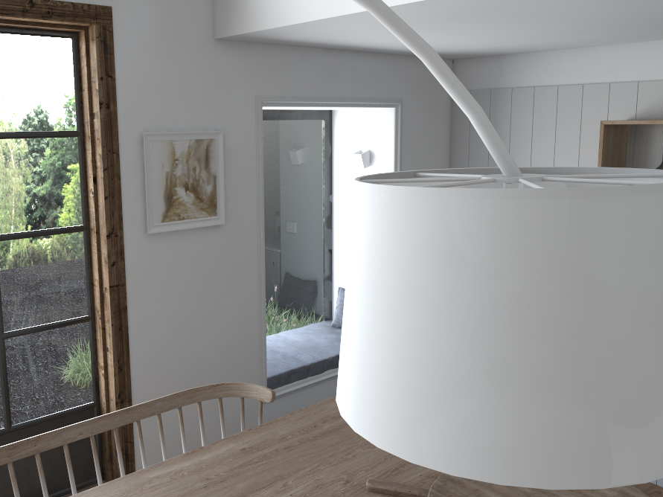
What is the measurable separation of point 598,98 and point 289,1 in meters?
1.99

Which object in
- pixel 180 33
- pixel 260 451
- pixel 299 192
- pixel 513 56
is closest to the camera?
pixel 260 451

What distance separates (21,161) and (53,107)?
27 cm

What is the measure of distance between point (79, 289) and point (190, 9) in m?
1.42

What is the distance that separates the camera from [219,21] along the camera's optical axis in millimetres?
3101

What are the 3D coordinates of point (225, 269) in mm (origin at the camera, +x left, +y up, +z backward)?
(552, -110, -3397)

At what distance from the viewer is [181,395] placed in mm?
2315

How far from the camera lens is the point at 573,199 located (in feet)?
2.07

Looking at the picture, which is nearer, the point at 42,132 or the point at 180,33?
the point at 42,132

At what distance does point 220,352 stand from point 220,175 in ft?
3.06

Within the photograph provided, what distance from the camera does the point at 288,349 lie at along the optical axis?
13.5ft

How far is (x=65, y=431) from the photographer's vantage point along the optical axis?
204cm

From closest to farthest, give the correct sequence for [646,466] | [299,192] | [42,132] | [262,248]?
[646,466] < [42,132] < [262,248] < [299,192]

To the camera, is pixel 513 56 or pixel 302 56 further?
pixel 513 56

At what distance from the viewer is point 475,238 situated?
652 mm

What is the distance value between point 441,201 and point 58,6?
251 cm

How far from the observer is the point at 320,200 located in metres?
4.59

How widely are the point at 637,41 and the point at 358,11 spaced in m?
1.88

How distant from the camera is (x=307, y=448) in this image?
205cm

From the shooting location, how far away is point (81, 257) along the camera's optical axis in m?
3.01

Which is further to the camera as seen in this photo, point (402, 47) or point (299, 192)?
point (299, 192)

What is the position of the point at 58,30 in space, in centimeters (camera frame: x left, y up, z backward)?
(119, 95, -277)

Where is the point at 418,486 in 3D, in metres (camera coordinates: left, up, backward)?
(-0.24, -0.66, -1.85)
